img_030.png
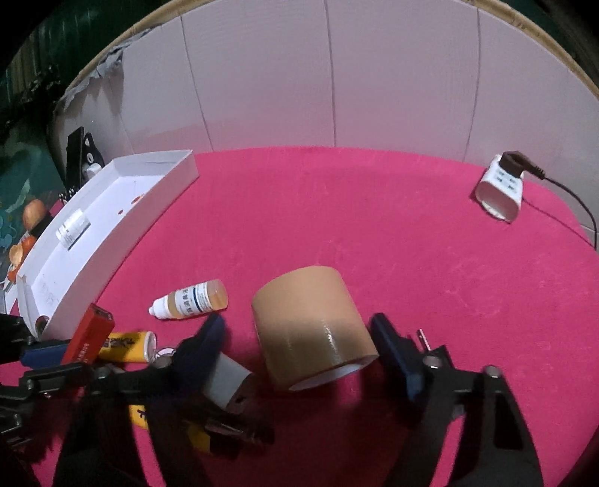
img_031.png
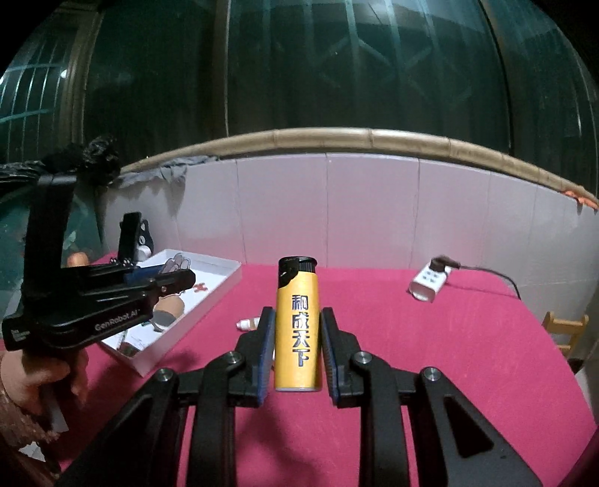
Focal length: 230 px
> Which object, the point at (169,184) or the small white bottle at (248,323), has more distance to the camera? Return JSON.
{"result": "point at (169,184)"}
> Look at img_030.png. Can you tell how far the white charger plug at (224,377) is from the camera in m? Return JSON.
{"result_m": 0.095}
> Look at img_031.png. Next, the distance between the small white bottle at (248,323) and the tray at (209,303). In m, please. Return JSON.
{"result_m": 0.092}
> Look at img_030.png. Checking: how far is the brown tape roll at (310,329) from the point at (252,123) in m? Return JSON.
{"result_m": 0.303}
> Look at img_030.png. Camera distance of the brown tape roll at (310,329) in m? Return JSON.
{"result_m": 0.087}
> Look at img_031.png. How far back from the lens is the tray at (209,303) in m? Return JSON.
{"result_m": 0.374}
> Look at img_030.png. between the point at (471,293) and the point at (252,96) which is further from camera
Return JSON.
{"result": "point at (252,96)"}
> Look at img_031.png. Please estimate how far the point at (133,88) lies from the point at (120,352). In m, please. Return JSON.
{"result_m": 0.962}
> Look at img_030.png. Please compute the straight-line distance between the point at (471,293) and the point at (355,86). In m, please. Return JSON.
{"result_m": 0.259}
